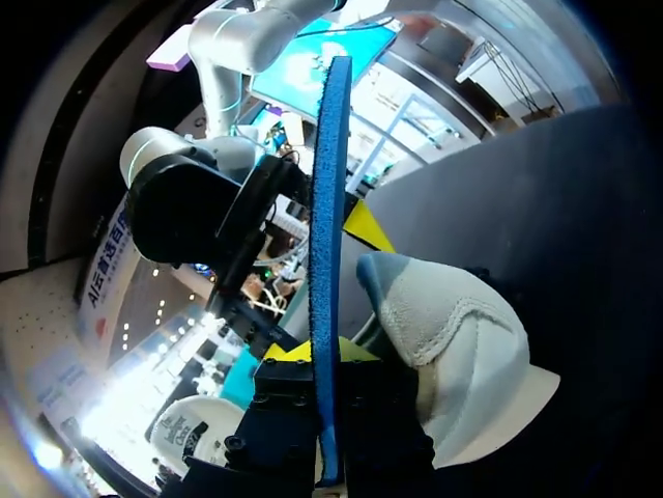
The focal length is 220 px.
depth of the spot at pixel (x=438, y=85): 117.4 cm
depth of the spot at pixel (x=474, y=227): 20.3 cm
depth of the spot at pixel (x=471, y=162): 26.4 cm
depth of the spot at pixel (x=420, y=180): 44.4 cm
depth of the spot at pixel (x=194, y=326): 494.4 cm
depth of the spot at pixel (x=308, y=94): 118.6 cm
